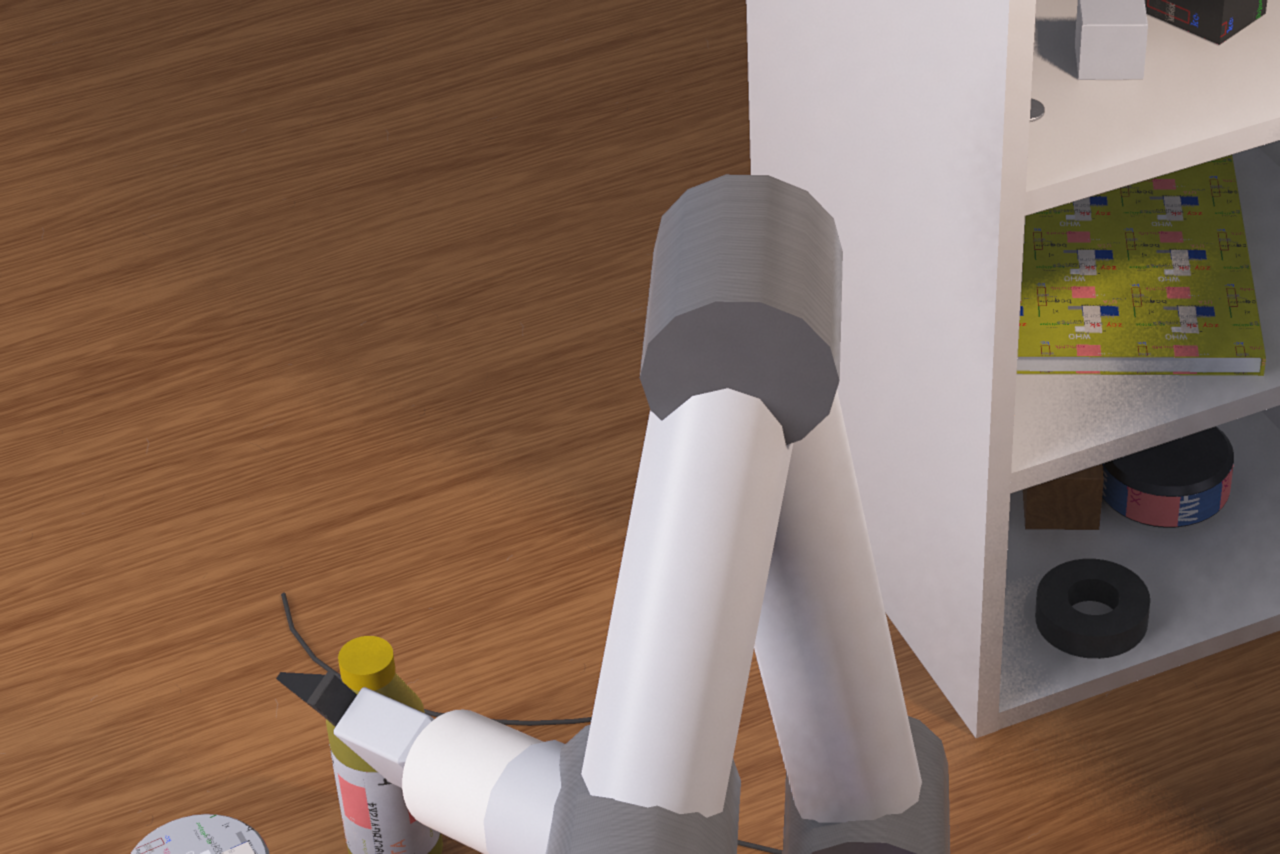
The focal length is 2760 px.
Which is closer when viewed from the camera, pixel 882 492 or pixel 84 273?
pixel 882 492

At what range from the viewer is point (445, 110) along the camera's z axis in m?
2.192

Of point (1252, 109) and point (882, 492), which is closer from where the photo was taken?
point (1252, 109)

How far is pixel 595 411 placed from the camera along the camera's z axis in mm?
1897

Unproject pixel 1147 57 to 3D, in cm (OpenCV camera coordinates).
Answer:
(27.4, -19.9, 148.8)

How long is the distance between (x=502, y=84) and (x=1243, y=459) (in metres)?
0.716

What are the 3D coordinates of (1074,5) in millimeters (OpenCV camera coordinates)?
(241, -234, 1532)

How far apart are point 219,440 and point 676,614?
0.760m

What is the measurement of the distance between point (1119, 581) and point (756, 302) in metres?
0.605

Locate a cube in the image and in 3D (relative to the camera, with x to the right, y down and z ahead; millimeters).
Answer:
[1111, 39], at (249, -204, 1457)

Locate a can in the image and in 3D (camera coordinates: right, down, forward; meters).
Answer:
(1172, 480), at (0.336, 0.034, 1.741)

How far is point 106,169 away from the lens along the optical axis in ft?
7.057

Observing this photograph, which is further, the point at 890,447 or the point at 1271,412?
the point at 1271,412

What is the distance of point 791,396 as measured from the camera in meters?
1.195

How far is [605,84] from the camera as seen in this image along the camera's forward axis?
87.00 inches

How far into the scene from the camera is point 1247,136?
1.438 metres

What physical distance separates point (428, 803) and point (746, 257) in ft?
1.018

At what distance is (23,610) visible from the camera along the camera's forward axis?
1.772 metres

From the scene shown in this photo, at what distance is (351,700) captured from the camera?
53.50 inches
